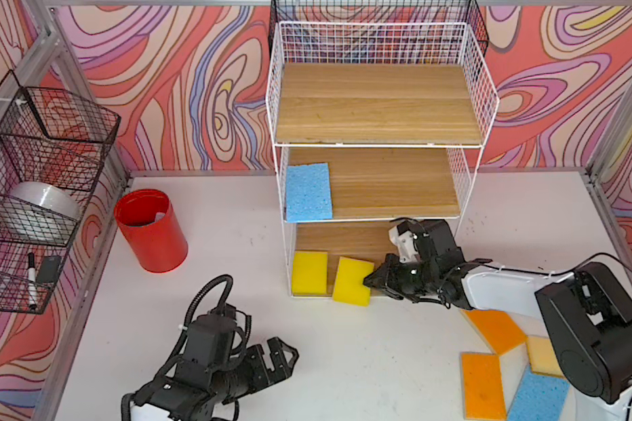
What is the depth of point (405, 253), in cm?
92.8
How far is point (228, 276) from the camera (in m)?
0.713
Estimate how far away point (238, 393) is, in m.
0.735
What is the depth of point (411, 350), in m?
0.940
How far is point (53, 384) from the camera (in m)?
0.937
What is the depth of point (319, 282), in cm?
98.7
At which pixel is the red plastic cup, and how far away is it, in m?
(150, 226), 0.940 m
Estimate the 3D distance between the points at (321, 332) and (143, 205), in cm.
43.3
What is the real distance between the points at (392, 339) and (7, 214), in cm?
66.2
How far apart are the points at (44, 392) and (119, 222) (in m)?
0.346
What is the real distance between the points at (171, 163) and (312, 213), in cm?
59.7
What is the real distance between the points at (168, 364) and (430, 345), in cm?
49.0
